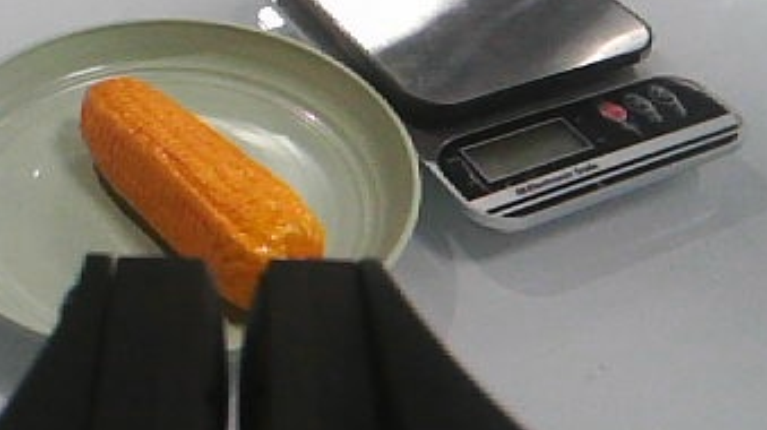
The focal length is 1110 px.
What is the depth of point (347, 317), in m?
0.103
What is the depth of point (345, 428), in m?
0.088
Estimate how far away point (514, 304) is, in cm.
42.6
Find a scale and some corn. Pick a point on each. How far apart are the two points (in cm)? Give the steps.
Scale: at (498, 53), depth ≈ 49.4 cm
Corn: at (218, 207), depth ≈ 39.7 cm
Offset in the image plane ≈ 13.6 cm
Depth offset = 49.4 − 39.7 = 9.7 cm
Total distance = √(offset in the image plane² + depth offset²) = √(13.6² + 9.7²) = 16.7 cm
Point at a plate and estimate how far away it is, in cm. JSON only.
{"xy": [16, 207], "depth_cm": 44.0}
